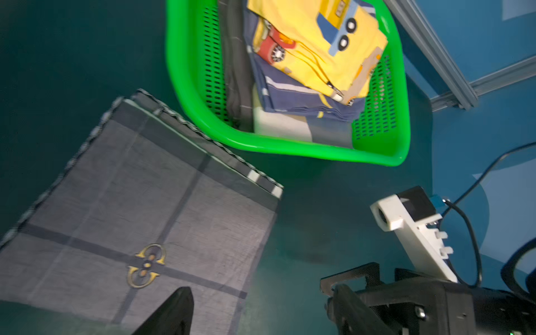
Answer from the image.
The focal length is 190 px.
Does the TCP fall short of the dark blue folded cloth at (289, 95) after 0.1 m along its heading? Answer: yes
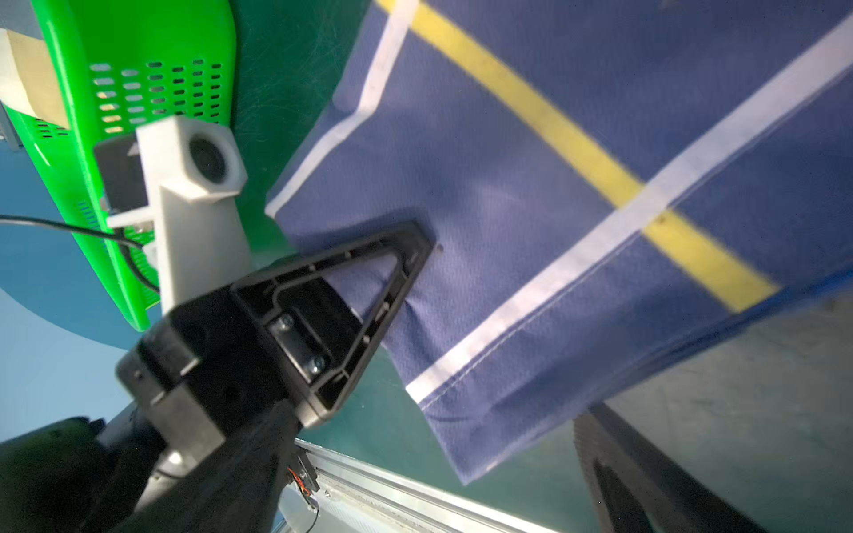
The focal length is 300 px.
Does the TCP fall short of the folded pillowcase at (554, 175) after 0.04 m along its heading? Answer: yes
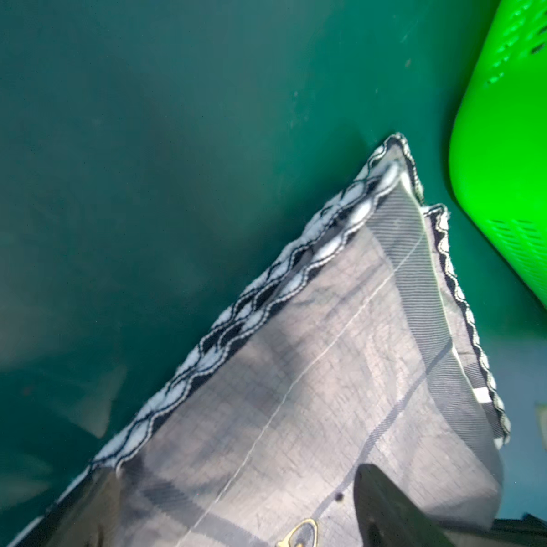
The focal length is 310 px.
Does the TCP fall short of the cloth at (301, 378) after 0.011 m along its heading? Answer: yes
